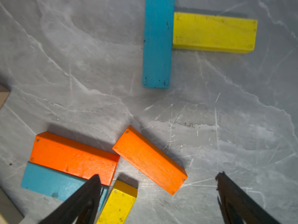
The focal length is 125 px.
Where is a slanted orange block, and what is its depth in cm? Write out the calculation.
Position in the image: (150, 160)
Edge pixels: (120, 136), (180, 185)
Size in the image = sqrt((180 - 120)^2 + (185 - 136)^2) = 77 px
Physical size: about 8.9 cm
Depth = focal length * physical size / size in the image = 125 * 8.9 / 77 = 14.4 cm
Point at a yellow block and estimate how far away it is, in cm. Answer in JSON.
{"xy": [214, 32], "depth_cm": 13.2}
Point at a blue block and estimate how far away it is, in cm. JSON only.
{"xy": [157, 44], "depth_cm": 12.9}
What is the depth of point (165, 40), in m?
0.130
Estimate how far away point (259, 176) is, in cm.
17.1
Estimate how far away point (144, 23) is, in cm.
14.1
